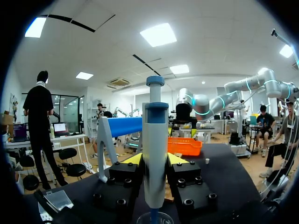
[INFO] distance from camera to the spot at pixel <109, 132> (m): 0.3
[INFO] depth reading for the spot at pixel <223, 98> (m): 0.6
[INFO] camera range to the spot at pixel <194, 118> (m): 0.4
[INFO] the spot at pixel <173, 95> camera range (m): 5.6
